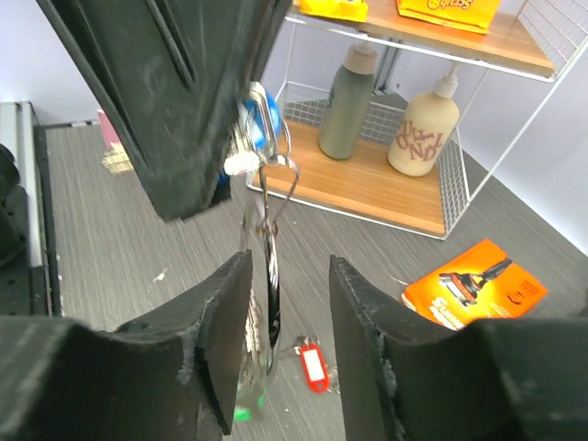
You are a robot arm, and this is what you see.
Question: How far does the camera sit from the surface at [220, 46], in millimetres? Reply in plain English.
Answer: 93 millimetres from the camera.

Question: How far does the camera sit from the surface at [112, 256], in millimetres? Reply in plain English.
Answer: Approximately 414 millimetres.

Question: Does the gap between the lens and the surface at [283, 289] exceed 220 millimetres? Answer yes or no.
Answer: Yes.

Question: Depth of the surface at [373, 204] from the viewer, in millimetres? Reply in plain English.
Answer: About 533 millimetres.

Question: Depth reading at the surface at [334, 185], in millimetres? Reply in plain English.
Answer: Approximately 548 millimetres.

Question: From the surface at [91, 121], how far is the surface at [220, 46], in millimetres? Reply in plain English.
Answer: Looks like 610 millimetres.

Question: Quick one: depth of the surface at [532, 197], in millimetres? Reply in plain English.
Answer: Looks like 626 millimetres.

